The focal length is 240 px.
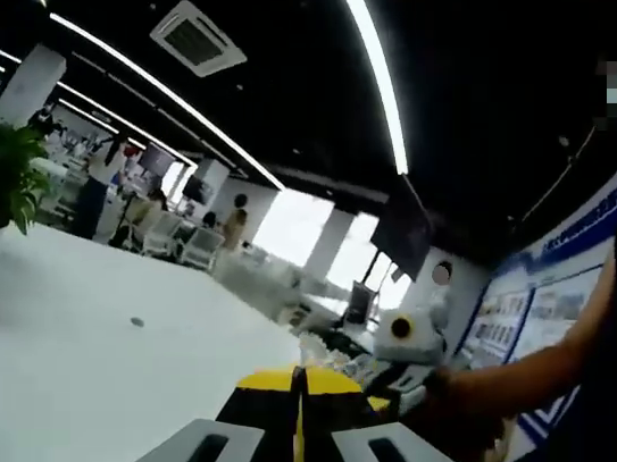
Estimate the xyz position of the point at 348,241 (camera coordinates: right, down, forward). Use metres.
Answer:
(0.852, 0.215, 5.123)

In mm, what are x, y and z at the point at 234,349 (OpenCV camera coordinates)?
(-216, 342, 620)

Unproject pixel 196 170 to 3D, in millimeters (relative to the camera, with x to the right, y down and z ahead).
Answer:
(-2970, -1665, 5810)

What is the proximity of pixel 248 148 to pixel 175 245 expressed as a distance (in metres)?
2.696

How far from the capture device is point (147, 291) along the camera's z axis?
2.142 ft

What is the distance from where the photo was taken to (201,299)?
874 mm

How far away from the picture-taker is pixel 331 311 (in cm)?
234.1

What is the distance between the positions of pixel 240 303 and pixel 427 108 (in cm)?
242.1

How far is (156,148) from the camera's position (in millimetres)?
2628

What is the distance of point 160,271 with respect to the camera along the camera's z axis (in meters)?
0.901

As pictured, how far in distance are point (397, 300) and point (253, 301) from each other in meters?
3.622

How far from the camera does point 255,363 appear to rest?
1.943 feet

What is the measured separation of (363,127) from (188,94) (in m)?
2.726

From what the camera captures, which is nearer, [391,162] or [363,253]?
[391,162]

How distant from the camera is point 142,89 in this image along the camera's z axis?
3.153m

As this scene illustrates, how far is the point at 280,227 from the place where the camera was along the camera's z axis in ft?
18.407

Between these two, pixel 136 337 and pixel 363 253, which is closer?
pixel 136 337

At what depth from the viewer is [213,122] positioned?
3.639m

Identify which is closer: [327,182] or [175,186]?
[327,182]

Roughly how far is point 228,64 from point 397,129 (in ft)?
5.554

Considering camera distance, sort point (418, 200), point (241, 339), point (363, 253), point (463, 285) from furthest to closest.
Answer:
point (363, 253) → point (463, 285) → point (418, 200) → point (241, 339)

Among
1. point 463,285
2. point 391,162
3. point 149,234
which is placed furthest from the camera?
point 463,285

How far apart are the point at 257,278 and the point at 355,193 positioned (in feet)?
11.204
